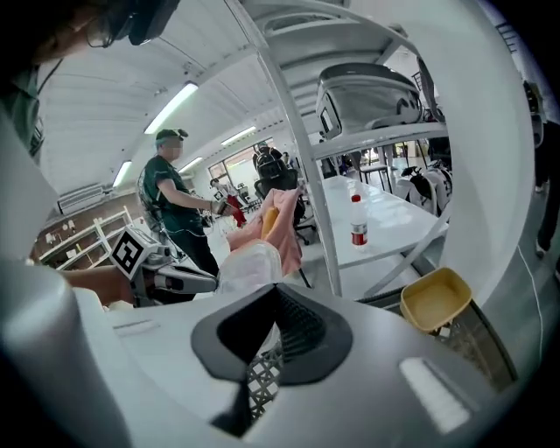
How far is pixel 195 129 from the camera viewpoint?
2498 mm

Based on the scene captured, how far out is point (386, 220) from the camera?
55.7 centimetres

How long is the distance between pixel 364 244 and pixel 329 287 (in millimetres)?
694

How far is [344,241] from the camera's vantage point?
21.74 inches

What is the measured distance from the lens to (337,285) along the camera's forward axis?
0.432 metres

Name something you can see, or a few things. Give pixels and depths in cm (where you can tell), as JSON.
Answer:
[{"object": "bottle", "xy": [360, 220], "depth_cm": 41.4}, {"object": "container", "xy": [248, 267]}]

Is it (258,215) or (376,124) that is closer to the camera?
(376,124)

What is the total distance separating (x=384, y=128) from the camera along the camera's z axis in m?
0.257

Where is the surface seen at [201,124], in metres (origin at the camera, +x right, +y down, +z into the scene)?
(-1.845, -2.310, 2.456)

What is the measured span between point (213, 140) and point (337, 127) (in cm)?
437.2

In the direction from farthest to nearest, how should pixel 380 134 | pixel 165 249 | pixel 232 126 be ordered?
pixel 232 126, pixel 380 134, pixel 165 249

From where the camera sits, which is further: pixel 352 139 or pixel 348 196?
pixel 348 196

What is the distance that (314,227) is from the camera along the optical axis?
200.3 cm

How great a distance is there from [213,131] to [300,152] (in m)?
4.008

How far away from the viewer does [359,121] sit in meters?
0.287

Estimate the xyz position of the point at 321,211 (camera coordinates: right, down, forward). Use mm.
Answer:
(112, -27, 338)

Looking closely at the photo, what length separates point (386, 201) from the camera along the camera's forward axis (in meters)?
0.706

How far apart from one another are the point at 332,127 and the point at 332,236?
1.254 ft
